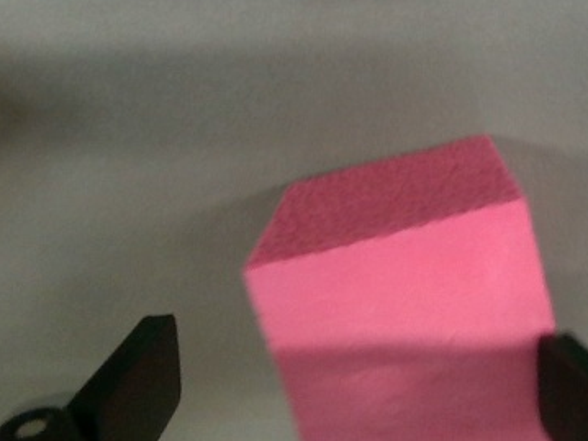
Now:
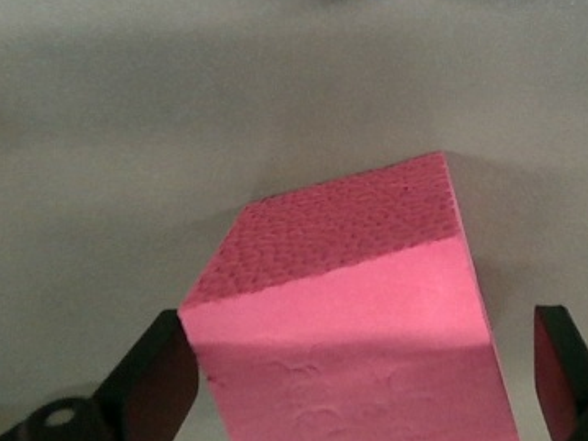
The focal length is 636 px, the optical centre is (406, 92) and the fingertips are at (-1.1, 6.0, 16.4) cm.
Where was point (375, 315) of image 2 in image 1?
[437, 278]
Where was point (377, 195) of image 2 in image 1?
[428, 171]
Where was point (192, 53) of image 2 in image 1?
[244, 31]
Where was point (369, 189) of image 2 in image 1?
[418, 166]
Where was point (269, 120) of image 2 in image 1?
[316, 99]
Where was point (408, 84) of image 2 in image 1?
[453, 66]
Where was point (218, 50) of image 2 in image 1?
[269, 28]
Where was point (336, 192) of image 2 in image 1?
[384, 170]
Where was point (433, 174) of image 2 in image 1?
[481, 152]
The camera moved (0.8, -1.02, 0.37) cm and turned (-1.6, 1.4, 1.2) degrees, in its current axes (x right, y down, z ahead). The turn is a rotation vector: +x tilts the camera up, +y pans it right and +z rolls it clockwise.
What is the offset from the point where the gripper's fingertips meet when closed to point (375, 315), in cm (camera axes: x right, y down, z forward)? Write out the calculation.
In image 1: (437, 278)
Lens distortion: small
Corrected for the turn = (437, 278) rotated by (1.6, -1.4, -1.2) degrees = (425, 258)
Disparity in y = 258 - 315 = -57 px
Pixels from centre = 258 - 92 = 166 px
Depth = (focal length × move down - pixels from centre × move ahead) / disparity = (636 × (-1.02) - 166 × 0.37) / (-57) = (-648.72 - 61.42) / (-57) = -710.14 / (-57) = 12.5 cm
Right of the camera = (x - centre x) × depth / focal length = (375 - 406) × 12.5 / 636 = -0.6 cm
Down from the camera = (y - centre y) × depth / focal length = (315 - 92) × 12.5 / 636 = 4.4 cm
From the fingertips = (right, down, depth) - fingertips = (-0.6, 4.4, 12.5) - (-1.1, 6.0, 16.4) = (0.5, -1.6, -3.9) cm
Between the fingers? no
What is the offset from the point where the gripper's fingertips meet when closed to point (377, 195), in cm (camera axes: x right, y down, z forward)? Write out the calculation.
In image 1: (428, 171)
Lens distortion: small
Corrected for the turn = (428, 171) rotated by (1.6, -1.4, -1.2) degrees = (414, 153)
Disparity in y = 153 - 195 = -42 px
Pixels from centre = 153 - 92 = 61 px
Depth = (focal length × move down - pixels from centre × move ahead) / disparity = (636 × (-1.02) - 61 × 0.37) / (-42) = (-648.72 - 22.57) / (-42) = -671.29 / (-42) = 16.0 cm
Right of the camera = (x - centre x) × depth / focal length = (377 - 406) × 16.0 / 636 = -0.7 cm
Down from the camera = (y - centre y) × depth / focal length = (195 - 92) × 16.0 / 636 = 2.6 cm
From the fingertips = (right, down, depth) - fingertips = (-0.7, 2.6, 16.0) - (-1.1, 6.0, 16.4) = (0.4, -3.4, -0.4) cm
Between the fingers? no
